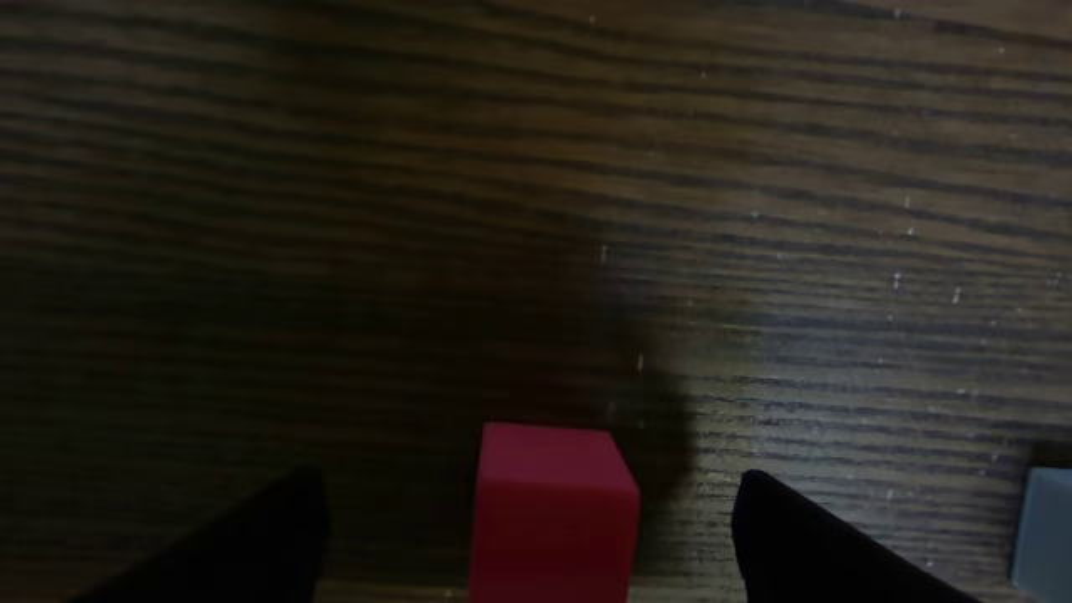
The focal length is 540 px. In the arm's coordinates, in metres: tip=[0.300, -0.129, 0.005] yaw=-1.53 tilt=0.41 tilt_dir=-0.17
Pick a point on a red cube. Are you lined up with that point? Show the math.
Red cube: pixel (553, 535)
Going straight down, the gripper lands at: (525, 503)
Gap right in the picture ~ 0.004 m
Gap up in the picture ~ 0.001 m
Picture right, in the arm's axes = (cos(yaw), sin(yaw)) = (cos(-1.53), sin(-1.53)) = (0.041, -0.999)
Picture up, in the arm's axes = (-sin(yaw), cos(yaw)) = (0.999, 0.041)
Move = gap right * picture right + gap up * picture up = 0.004 * (0.041, -0.999) + 0.001 * (0.999, 0.041) = (0.001, -0.004) m
Target = tip + move = (0.300, -0.129) + (0.001, -0.004) = (0.301, -0.133) m
Length of the move = sqrt(0.001**2 + (-0.004)**2) = 0.004 m
Lined up (within 0.02 m)? 0.004 < 0.02, so yes
